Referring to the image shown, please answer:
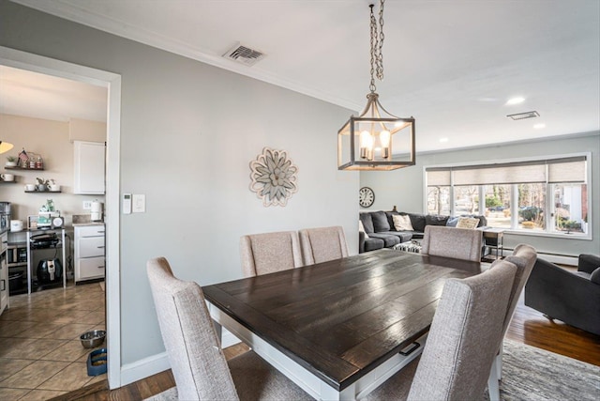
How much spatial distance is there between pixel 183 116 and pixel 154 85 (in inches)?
11.2

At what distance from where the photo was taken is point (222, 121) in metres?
2.46

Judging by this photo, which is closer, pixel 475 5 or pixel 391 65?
pixel 475 5

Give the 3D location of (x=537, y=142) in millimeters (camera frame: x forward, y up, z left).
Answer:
(5668, 1179, -4820)

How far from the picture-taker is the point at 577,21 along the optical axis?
188cm

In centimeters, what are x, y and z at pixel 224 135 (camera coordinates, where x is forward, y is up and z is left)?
(247, 57, 67)

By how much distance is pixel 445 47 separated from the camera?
87.4 inches

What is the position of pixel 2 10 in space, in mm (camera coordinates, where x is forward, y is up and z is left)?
(1610, 1091, 1715)

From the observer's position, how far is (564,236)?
5.35m

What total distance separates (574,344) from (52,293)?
5.97 metres

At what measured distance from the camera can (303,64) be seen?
2512 millimetres

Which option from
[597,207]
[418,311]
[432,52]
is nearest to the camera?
[418,311]

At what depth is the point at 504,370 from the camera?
211 centimetres

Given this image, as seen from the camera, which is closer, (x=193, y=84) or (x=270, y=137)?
(x=193, y=84)

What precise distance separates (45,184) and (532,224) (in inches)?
351

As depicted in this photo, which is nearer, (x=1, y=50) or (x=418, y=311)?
(x=418, y=311)

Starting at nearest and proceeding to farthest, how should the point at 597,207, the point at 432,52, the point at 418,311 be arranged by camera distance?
the point at 418,311 < the point at 432,52 < the point at 597,207

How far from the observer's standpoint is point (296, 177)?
3.00 meters

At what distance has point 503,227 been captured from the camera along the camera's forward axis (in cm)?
627

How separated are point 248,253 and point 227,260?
28.1 inches

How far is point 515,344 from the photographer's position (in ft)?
8.23

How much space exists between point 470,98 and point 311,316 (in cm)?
343

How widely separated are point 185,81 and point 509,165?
665cm
